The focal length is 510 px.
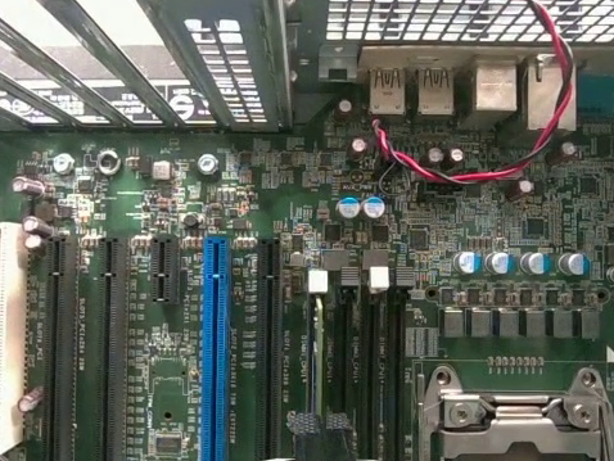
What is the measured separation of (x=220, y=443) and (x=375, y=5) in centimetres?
16.1

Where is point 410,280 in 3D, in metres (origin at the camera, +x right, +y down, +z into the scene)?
(0.037, 0.018, 0.182)

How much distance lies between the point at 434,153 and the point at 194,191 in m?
0.10

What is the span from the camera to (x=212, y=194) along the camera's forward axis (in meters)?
0.20

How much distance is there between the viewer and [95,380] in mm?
198

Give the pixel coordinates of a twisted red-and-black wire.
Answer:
(564, 60)

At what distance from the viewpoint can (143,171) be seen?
0.20 m

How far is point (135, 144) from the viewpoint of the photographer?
204 millimetres

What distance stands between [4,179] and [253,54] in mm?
136

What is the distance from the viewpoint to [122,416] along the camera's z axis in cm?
19.5

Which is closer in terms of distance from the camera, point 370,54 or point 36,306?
point 370,54

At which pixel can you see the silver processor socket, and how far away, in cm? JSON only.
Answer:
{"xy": [519, 419], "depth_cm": 19.2}

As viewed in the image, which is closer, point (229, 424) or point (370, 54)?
point (370, 54)

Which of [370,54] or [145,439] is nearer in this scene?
[370,54]

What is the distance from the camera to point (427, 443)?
0.639ft

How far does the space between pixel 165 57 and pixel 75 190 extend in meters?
0.09

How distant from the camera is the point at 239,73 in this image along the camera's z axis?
0.14 metres

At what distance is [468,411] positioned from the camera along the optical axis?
192 mm

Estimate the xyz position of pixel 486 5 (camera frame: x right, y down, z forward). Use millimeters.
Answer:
(51, -64, 146)
